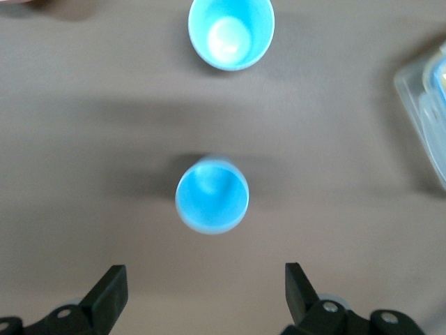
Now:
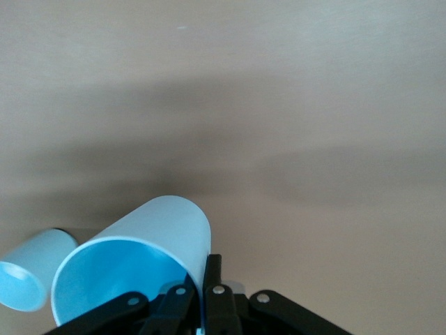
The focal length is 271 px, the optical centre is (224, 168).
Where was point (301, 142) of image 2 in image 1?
[101, 197]
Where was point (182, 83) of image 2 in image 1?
[1, 140]
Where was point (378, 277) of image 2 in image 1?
[173, 312]
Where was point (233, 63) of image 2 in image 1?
[43, 131]
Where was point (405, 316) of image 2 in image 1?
out of view
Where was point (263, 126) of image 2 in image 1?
[69, 182]
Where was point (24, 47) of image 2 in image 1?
out of view
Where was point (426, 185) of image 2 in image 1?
[198, 238]
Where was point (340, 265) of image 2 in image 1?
[141, 301]
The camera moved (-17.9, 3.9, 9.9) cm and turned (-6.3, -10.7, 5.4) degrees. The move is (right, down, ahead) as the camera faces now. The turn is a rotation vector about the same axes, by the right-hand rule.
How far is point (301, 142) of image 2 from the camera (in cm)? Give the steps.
In image 1: (101, 197)
Lens distortion: small
Corrected for the turn = (101, 197) rotated by (6.3, 10.7, -5.4) degrees = (160, 175)
Parallax in x = 160 − 301 = -141 px
Pixels from centre = 160 − 224 = -64 px
Depth = (focal length × move right − pixels from centre × move ahead) / parallax = (271 × (-17.9) − (-64) × 9.9) / (-141) = (-4850.9 − (-633.6)) / (-141) = -4217.3 / (-141) = 29.9 cm
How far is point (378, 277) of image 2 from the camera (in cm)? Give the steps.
In image 1: (173, 312)
Lens distortion: small
Corrected for the turn = (173, 312) rotated by (6.3, 10.7, -5.4) degrees = (237, 276)
Parallax in x = 237 − 378 = -141 px
Pixels from centre = 237 − 224 = 13 px
Depth = (focal length × move right − pixels from centre × move ahead) / parallax = (271 × (-17.9) − 13 × 9.9) / (-141) = (-4850.9 − 128.7) / (-141) = -4979.6 / (-141) = 35.3 cm
